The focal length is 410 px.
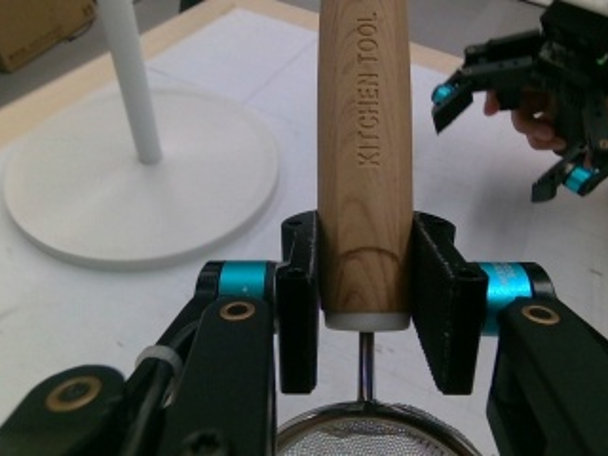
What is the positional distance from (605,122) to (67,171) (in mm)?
381

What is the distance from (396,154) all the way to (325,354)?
19.0 cm

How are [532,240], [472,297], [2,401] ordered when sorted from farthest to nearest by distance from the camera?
[532,240] → [2,401] → [472,297]

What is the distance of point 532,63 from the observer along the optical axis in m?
0.287

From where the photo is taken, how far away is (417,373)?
25.4 cm

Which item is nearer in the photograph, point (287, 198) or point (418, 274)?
point (418, 274)

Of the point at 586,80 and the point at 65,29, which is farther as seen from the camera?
the point at 65,29

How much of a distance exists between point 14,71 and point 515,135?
1714 mm

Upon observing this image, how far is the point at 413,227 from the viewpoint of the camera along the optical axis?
0.095m

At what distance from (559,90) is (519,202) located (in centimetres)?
11.5

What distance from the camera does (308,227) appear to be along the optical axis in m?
0.094

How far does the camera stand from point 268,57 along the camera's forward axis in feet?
1.612

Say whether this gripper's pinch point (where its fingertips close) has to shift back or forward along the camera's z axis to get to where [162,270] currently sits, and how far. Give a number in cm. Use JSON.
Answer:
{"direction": "forward", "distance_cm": 17.5}

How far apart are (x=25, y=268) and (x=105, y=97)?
18.3 cm

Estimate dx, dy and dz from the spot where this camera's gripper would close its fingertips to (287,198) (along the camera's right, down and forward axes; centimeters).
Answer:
(-2.8, -3.2, 23.1)

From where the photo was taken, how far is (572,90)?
27.3cm

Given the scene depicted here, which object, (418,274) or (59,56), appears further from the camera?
(59,56)

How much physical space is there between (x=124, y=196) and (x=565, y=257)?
353mm

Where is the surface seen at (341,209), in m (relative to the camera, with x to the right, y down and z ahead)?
(0.009, -0.004, 0.094)

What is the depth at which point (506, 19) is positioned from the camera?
2.255m

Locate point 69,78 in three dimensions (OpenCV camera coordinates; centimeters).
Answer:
(-25.4, -16.2, 45.8)

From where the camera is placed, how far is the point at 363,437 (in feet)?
0.296

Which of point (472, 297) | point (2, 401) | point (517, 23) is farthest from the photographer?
point (517, 23)

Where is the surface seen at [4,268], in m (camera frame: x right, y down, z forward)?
(-0.195, 0.027, 0.278)

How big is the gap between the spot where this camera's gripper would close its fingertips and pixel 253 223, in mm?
214

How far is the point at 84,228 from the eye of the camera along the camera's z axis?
0.292 meters

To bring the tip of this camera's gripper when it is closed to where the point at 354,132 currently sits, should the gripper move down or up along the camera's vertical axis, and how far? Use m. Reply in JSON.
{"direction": "up", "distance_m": 0.030}
